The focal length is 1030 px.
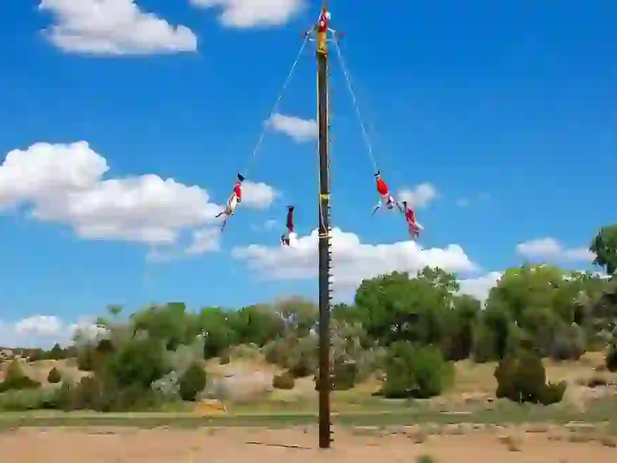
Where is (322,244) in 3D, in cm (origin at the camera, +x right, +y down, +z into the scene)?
(32, 30, 2372)

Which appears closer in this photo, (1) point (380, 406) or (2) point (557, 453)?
(2) point (557, 453)

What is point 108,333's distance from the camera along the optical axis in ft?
232

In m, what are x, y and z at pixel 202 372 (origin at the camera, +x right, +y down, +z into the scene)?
(-5.78, 7.69, 56.32)

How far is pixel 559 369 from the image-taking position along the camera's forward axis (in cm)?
7089

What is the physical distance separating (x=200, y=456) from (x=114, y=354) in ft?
113

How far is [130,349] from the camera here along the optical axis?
177 feet

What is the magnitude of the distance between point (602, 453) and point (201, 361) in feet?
134

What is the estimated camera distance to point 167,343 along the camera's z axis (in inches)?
2960

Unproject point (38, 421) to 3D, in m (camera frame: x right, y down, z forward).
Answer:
(-10.03, 7.06, 38.44)

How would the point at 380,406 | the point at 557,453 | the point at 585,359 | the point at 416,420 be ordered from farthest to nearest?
the point at 585,359 > the point at 380,406 > the point at 416,420 > the point at 557,453

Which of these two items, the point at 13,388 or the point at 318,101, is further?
the point at 13,388

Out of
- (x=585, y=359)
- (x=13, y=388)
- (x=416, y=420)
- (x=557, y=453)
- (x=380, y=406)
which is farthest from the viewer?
(x=585, y=359)

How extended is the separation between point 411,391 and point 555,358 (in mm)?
23238

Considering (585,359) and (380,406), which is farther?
(585,359)

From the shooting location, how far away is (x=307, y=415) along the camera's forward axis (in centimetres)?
4253

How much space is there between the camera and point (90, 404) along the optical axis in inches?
2019

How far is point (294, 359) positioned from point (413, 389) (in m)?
21.4

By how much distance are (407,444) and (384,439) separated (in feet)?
5.04

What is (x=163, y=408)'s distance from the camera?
166 feet

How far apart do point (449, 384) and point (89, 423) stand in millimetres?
27571

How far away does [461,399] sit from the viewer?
180ft

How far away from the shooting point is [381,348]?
7909 cm
